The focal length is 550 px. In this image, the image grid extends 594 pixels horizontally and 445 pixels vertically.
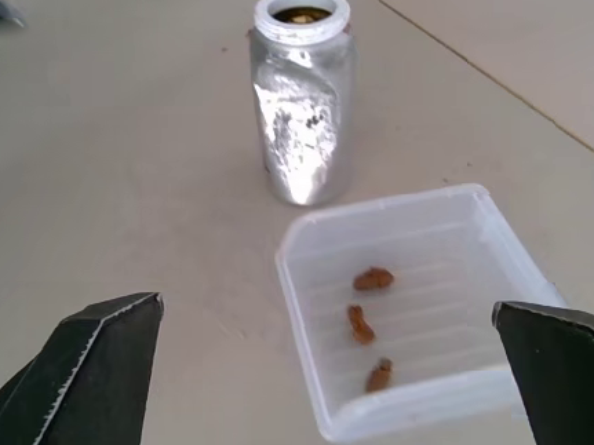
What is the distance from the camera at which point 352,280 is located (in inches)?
11.02

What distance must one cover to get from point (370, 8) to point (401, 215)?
0.894 ft

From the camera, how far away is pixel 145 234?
1.010ft

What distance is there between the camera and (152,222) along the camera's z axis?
0.315m

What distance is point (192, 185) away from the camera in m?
0.335

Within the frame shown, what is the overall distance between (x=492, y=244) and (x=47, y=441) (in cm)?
26.2

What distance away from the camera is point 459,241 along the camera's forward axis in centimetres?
29.3

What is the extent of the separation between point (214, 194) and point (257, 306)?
87 millimetres

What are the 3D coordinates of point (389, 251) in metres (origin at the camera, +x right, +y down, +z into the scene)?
(0.049, 0.016, 0.291)

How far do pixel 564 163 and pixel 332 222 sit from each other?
0.536 ft

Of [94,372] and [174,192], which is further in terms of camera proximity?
[174,192]

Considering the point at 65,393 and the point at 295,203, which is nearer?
the point at 65,393

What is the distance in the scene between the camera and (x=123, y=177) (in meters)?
0.341

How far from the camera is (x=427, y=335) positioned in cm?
25.6

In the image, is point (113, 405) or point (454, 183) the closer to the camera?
point (113, 405)

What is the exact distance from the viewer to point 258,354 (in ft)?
0.829

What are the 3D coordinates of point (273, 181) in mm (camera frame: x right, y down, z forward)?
(-14, -24, 323)

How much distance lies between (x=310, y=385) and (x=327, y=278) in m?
0.063

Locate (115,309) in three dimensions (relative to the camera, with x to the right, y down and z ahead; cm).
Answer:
(-2.8, 1.3, 8.2)

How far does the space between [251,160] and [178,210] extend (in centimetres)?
5.9

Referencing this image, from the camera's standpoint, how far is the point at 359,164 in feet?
1.130
